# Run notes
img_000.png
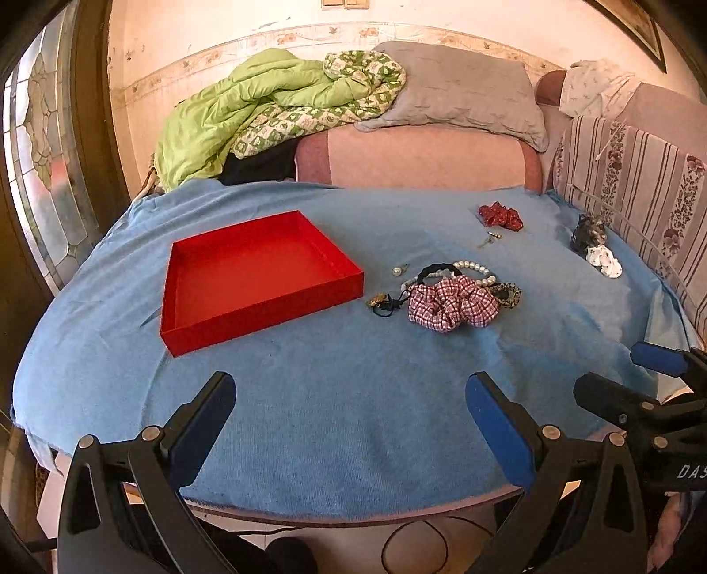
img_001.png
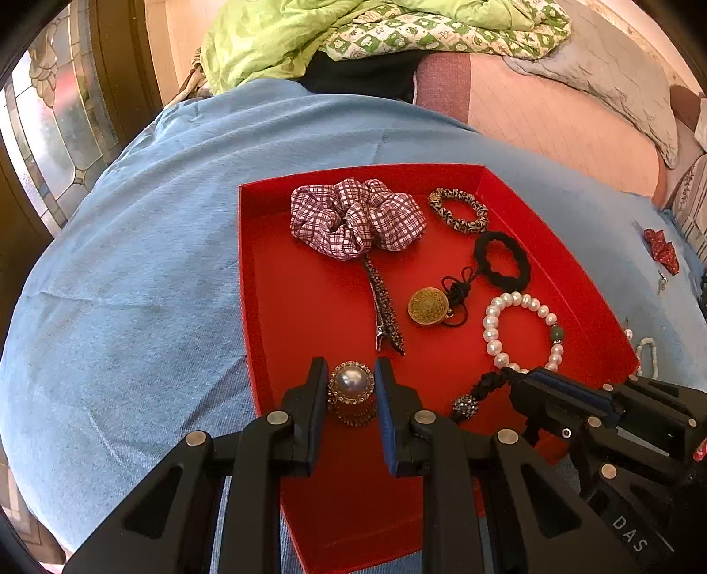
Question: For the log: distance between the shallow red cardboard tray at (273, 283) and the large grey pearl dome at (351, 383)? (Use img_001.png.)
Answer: 8.6 cm.

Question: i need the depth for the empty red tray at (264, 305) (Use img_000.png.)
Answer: 27.1 cm.

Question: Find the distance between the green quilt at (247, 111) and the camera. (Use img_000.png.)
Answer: 64.9 cm.

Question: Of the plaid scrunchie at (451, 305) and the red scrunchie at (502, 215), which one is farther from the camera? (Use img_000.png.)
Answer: The red scrunchie.

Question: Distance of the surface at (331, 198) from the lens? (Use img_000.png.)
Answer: 62.0 cm.

